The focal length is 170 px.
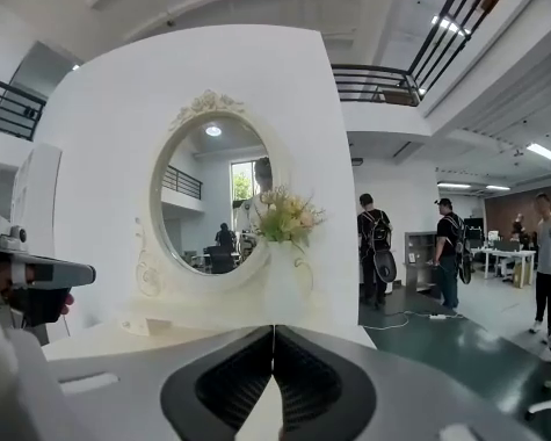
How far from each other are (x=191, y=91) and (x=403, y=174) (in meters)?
4.140

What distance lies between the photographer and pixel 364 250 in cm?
299.5

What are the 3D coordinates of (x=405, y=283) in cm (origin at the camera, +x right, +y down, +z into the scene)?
(287.7, 132.8, 318.8)

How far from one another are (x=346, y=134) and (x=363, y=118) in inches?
93.90

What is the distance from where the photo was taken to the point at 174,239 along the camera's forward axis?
0.640m

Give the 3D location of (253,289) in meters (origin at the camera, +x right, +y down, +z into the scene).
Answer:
(-0.072, 0.222, 0.536)

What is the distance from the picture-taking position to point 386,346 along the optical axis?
147.6 centimetres

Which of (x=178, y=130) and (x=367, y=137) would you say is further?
(x=367, y=137)

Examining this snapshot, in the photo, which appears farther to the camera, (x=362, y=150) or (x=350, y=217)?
(x=362, y=150)

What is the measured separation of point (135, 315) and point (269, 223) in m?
0.607

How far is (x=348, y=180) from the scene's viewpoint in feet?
1.834

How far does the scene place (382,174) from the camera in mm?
3413

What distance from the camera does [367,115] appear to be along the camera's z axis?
231.9 cm

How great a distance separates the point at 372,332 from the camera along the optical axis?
1810 mm

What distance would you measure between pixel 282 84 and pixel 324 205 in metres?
0.514

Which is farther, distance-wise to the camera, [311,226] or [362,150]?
[362,150]

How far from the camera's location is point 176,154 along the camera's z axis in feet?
2.239

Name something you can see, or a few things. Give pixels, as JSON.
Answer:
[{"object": "mirror", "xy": [208, 204]}]
